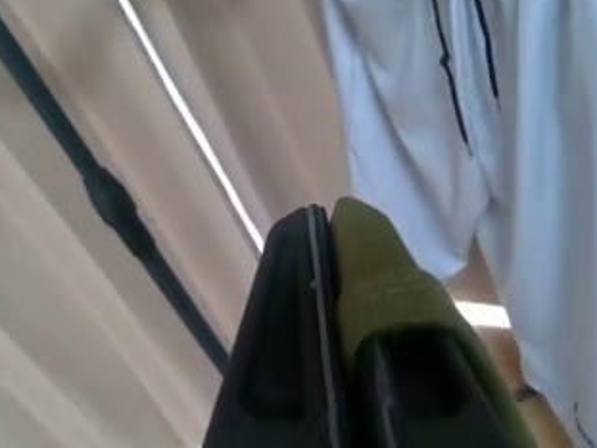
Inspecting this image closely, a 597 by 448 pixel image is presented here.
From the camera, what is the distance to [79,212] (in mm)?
774

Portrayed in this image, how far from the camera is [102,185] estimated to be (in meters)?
0.540

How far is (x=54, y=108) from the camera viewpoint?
495 millimetres

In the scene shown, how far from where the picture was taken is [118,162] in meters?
0.756

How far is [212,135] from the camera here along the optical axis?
78.2 centimetres

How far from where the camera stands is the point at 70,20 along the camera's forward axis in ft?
2.123

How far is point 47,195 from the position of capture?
2.444 feet
